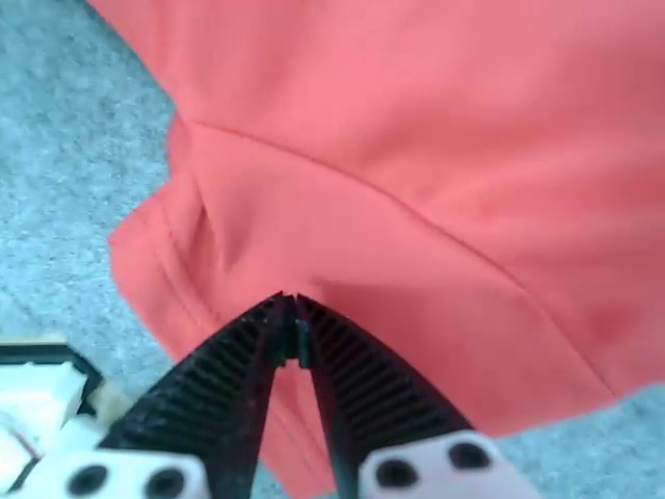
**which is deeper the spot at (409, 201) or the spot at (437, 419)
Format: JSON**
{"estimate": "spot at (409, 201)"}

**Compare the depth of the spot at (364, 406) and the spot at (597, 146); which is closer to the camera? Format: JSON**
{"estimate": "spot at (364, 406)"}

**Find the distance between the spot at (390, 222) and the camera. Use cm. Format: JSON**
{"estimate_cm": 13.6}

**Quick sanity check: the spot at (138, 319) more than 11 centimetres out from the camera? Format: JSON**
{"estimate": true}

